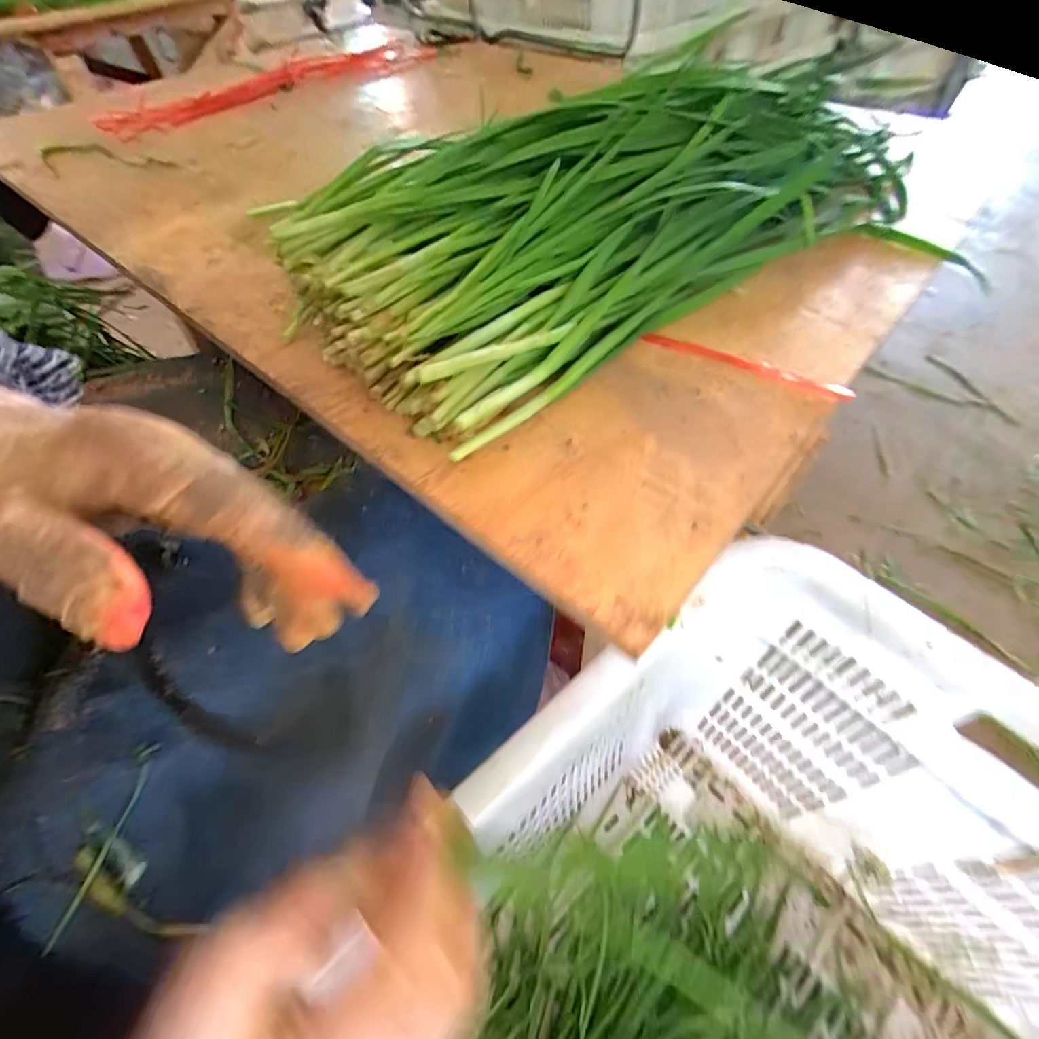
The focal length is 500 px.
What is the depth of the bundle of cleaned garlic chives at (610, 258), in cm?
27.8
